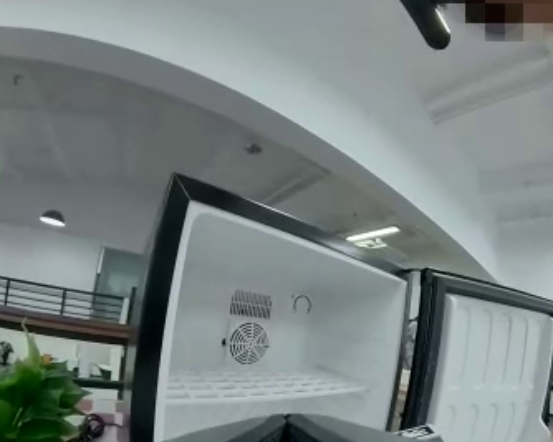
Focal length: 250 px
Q: How far away from the viewer does pixel (252,358) sit? Answer in centimetres. Use a full sentence.
A: The estimated depth of pixel (252,358) from the camera is 41.9 cm.
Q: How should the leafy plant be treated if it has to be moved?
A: Gently, without crushing its leaves
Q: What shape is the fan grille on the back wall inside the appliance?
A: The fan grille is round.
Q: What's the difference between how far pixel (356,131) is and how far pixel (244,386) is from the camera? Answer in centimetres. Use a full sentence.
A: Relative to the camera, pixel (356,131) is deeper than pixel (244,386) by 146.2 cm.
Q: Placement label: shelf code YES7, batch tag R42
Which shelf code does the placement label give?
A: YES7
Q: Say which is more distant from the camera: pixel (240,250) or the fridge at (275,335). Use a full sentence.
A: Of pixel (240,250) and the fridge at (275,335), the more remote from the camera is the fridge at (275,335).
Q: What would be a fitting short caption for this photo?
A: Open, empty mini fridge in a bright room
